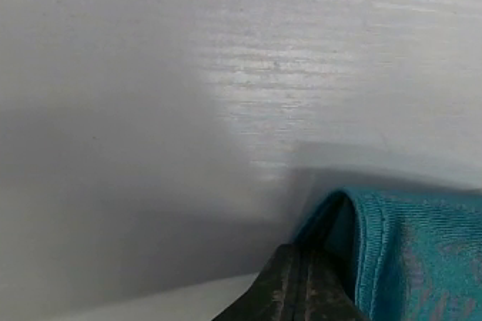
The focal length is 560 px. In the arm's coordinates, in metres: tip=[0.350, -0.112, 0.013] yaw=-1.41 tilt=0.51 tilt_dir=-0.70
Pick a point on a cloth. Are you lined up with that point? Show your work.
Cloth: at (458, 273)
Spot straight below the gripper: (300, 252)
Error right in the picture ≈ 0.040 m
Error up in the picture ≈ -0.008 m
Picture right, in the arm's axes = (cos(yaw), sin(yaw)) = (cos(-1.41), sin(-1.41)) = (0.160, -0.987)
Picture up, in the arm's axes = (-sin(yaw), cos(yaw)) = (0.987, 0.160)
Move = error right * picture right + error up * picture up = 0.040 * (0.160, -0.987) + (-0.008) * (0.987, 0.160) = (-0.001, -0.041) m
New position = tip + move = (0.350, -0.112) + (-0.001, -0.041) = (0.349, -0.153) m
Length of the move = sqrt((-0.001)^2 + (-0.041)^2) = 0.041 m
Lined up (within 0.02 m)? 0.041 >= 0.02, so no
